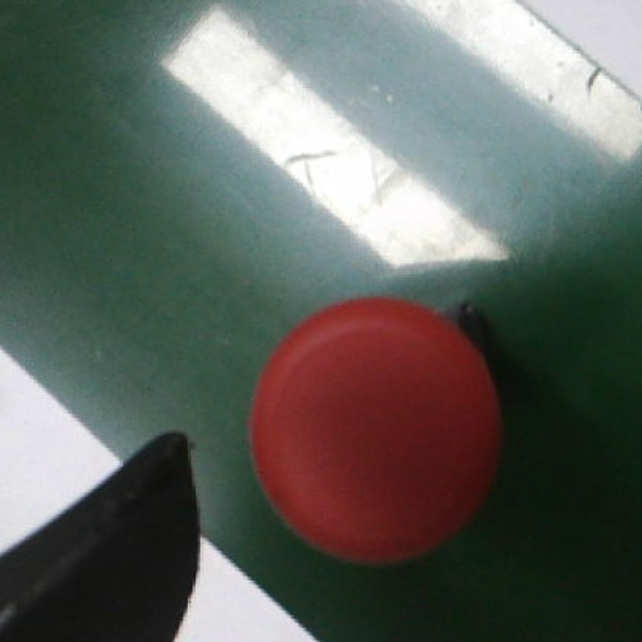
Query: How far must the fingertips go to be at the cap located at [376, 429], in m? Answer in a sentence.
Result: Right now, the cap located at [376, 429] is 0.017m from the gripper tips.
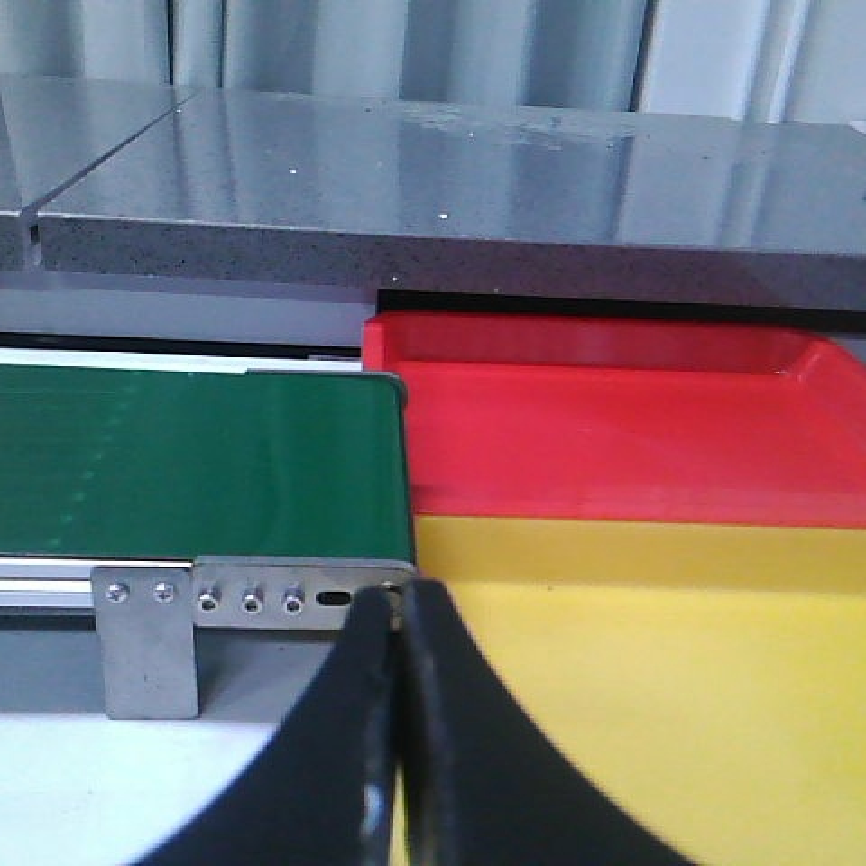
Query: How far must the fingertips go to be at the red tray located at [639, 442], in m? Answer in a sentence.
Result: Right now, the red tray located at [639, 442] is 0.445m from the gripper tips.
